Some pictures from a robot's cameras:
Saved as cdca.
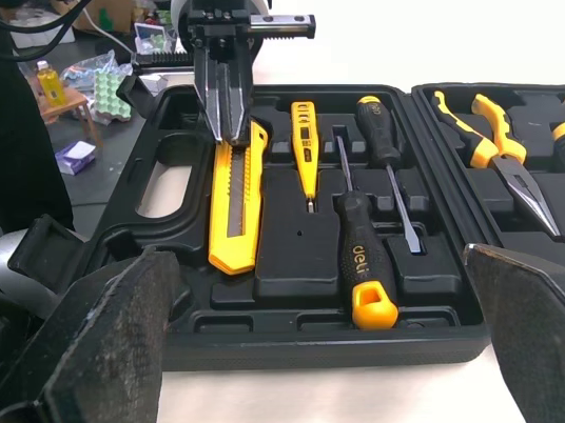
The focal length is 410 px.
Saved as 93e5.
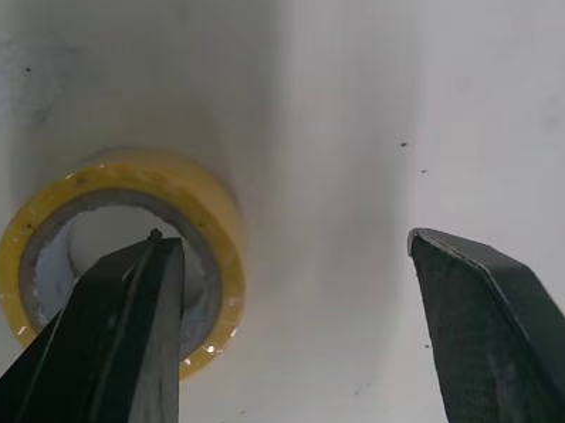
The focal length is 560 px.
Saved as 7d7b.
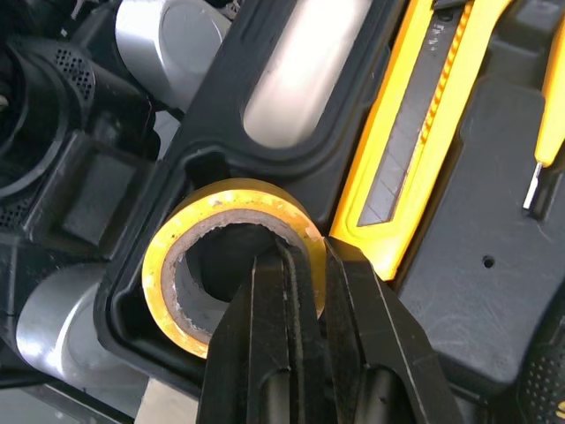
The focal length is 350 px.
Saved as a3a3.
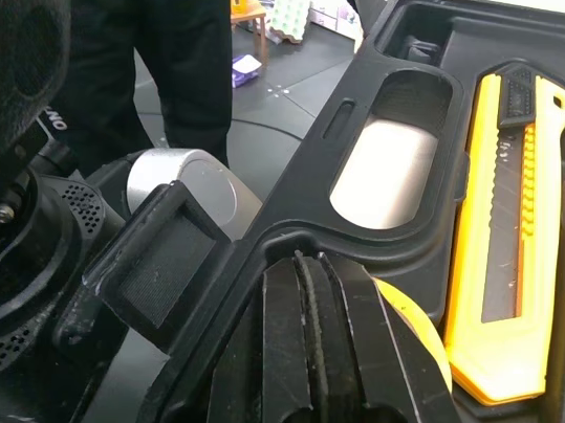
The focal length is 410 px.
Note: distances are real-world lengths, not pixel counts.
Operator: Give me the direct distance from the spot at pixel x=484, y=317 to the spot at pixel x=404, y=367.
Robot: Approximately 4.9 centimetres.
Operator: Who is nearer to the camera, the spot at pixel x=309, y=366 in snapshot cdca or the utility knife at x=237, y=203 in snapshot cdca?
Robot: The spot at pixel x=309, y=366 in snapshot cdca.
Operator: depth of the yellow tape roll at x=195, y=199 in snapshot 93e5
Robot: Approximately 9.5 centimetres.
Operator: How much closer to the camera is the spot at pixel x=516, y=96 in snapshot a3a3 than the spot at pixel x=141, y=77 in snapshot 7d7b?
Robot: 10.5 centimetres.
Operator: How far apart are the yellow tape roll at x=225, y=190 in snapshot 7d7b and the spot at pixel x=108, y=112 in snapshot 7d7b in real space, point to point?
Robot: Approximately 17.6 centimetres.
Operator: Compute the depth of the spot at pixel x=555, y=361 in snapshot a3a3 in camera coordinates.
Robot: Approximately 9.0 centimetres.
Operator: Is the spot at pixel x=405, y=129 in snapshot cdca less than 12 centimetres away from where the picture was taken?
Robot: No.
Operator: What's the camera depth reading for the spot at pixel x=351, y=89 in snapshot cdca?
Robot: Approximately 33.2 centimetres.
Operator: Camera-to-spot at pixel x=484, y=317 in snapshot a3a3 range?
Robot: Approximately 10.0 centimetres.
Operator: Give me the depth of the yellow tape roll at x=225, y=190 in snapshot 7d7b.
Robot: Approximately 8.7 centimetres.
